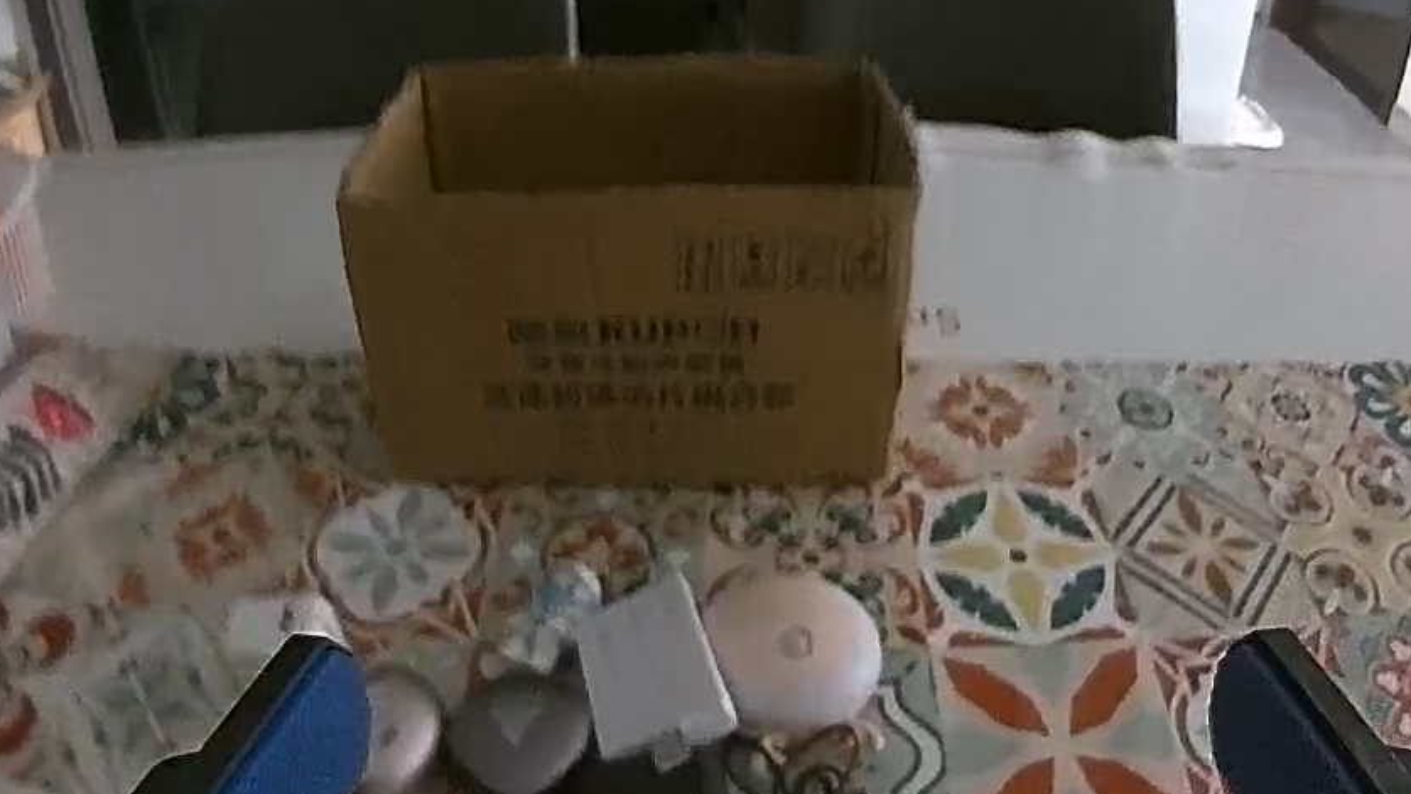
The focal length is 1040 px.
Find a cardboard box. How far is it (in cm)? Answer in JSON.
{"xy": [606, 271], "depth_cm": 40.0}
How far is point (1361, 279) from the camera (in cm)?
64.8
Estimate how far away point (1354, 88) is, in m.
3.03
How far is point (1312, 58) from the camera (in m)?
3.26
